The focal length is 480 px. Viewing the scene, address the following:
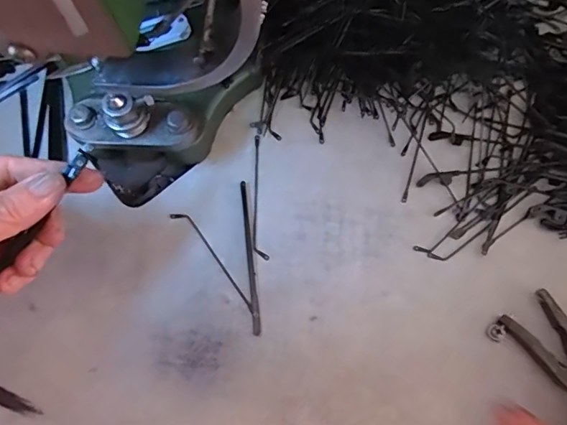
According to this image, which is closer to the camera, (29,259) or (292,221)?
(29,259)

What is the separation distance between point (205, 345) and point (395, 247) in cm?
13.4

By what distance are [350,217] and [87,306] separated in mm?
175

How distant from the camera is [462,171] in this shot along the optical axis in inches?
12.40

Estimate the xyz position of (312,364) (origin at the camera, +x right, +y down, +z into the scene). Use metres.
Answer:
(0.017, 0.091, 0.285)

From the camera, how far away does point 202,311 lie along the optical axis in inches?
11.55

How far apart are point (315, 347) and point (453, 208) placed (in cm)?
12.7

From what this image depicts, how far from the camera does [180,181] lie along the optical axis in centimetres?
32.1

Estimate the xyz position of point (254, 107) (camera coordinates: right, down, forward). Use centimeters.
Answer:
(-2.0, -7.4, 33.6)

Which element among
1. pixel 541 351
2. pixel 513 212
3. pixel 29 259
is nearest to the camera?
pixel 29 259

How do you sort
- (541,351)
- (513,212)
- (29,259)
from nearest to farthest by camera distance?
(29,259), (541,351), (513,212)

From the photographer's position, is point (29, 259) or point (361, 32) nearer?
point (29, 259)

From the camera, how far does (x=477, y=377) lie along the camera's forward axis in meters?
0.28

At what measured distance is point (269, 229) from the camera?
31.0 cm

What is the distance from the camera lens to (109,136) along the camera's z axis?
0.29 m

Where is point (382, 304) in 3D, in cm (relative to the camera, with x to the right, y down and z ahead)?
(6.1, 5.7, 29.3)

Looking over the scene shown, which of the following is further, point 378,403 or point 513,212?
point 513,212

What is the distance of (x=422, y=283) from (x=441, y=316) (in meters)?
0.02

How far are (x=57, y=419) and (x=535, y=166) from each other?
1.105 feet

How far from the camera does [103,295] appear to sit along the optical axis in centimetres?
29.9

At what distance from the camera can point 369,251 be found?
0.996 feet

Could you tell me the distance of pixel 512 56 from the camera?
0.34 metres
